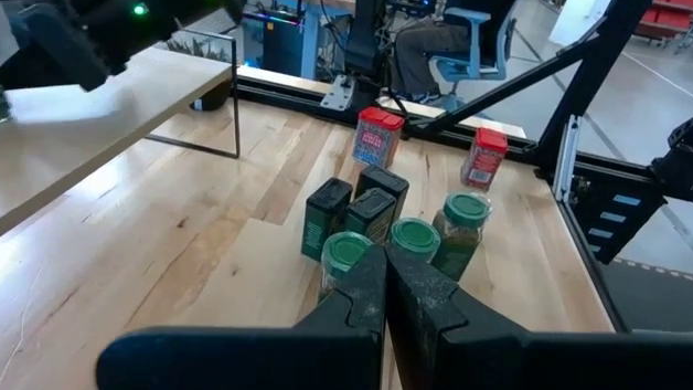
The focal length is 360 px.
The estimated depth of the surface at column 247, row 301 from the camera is 0.36 metres.
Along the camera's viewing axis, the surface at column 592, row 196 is 0.69 metres out.
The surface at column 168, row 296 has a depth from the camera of 0.35 metres.
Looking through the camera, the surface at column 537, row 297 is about 0.42 metres away.
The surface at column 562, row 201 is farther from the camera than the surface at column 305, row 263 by 0.18 metres.
